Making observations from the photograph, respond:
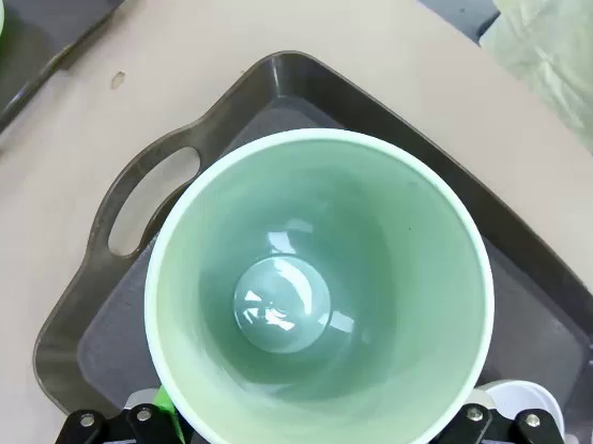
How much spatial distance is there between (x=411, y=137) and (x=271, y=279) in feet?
0.46

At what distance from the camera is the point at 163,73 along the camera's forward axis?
273 millimetres

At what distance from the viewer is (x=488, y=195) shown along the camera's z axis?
249mm

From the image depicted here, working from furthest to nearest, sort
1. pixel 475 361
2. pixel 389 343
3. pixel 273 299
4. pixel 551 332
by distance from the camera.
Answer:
1. pixel 551 332
2. pixel 273 299
3. pixel 389 343
4. pixel 475 361

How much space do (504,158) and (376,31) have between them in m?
0.15

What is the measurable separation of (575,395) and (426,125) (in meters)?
0.27

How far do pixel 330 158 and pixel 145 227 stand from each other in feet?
0.60

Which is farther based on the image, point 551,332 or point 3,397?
point 551,332

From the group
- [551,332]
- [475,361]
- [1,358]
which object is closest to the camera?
[475,361]

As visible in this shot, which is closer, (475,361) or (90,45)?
(475,361)

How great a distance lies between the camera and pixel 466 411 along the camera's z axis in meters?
0.09

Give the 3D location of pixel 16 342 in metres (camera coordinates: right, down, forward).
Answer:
(-0.203, 0.085, 0.220)

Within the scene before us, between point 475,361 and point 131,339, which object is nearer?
point 475,361

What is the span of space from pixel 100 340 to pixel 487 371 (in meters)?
0.27

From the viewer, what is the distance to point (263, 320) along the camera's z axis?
0.637 feet

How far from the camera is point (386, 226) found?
0.399ft

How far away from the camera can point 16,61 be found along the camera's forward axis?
0.851ft

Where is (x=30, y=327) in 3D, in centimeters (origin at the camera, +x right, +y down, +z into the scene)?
(-18.9, 7.3, 22.4)

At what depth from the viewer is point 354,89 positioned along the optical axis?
253 millimetres

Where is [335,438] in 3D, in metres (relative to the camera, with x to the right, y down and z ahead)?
(0.010, 0.058, 0.093)

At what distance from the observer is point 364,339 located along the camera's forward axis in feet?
0.51

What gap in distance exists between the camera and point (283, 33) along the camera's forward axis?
0.29 metres

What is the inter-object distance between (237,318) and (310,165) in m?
0.11
